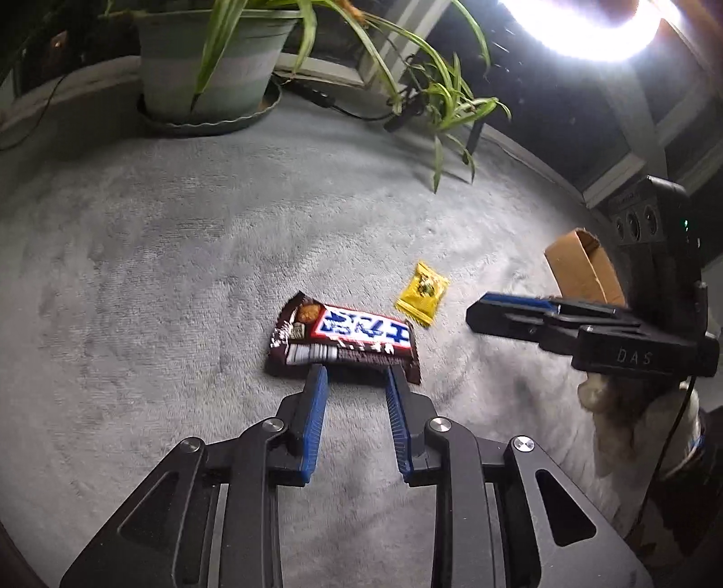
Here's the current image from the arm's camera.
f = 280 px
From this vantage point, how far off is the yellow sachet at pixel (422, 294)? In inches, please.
7.6 inches
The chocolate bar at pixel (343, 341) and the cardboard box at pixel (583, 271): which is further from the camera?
The cardboard box
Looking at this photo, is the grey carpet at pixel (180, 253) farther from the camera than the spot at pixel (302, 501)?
Yes
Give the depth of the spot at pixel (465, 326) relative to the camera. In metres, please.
0.201 metres
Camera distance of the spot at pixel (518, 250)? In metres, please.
0.293 metres
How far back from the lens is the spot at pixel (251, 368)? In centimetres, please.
13.2 centimetres
